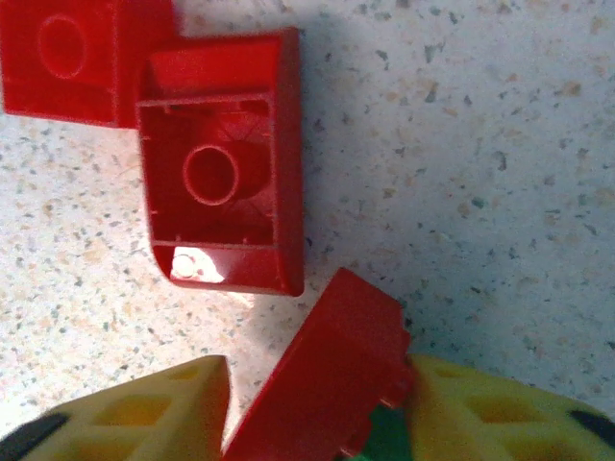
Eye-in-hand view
**Question:** Depth reading at the hollow-side-up red brick @ (221, 181)? Write numbers in words.
**Answer:** eight centimetres

**Question:** What's the distance from my viewpoint to the tilted red brick @ (327, 356)? Write numbers in words.
**Answer:** seven centimetres

**Question:** How far away does pixel (273, 44) sit from the point where this was shot? Write numbers in words.
**Answer:** seven centimetres

**Question:** Depth to pixel (543, 192), please. Write numbers in words.
**Answer:** eight centimetres

**Question:** between pixel (117, 354) and pixel (372, 279) which is further from camera
**Answer:** pixel (117, 354)

**Question:** I'd like the distance from the camera to pixel (211, 306). Write numbers in words.
**Answer:** eleven centimetres

**Question:** Tell me the distance between the hollow-side-up red brick @ (221, 181) and the tilted red brick @ (327, 356). Write numbers in words.
**Answer:** four centimetres

**Question:** In this picture, how far from the camera is pixel (349, 330)? Write numbers in words.
**Answer:** seven centimetres

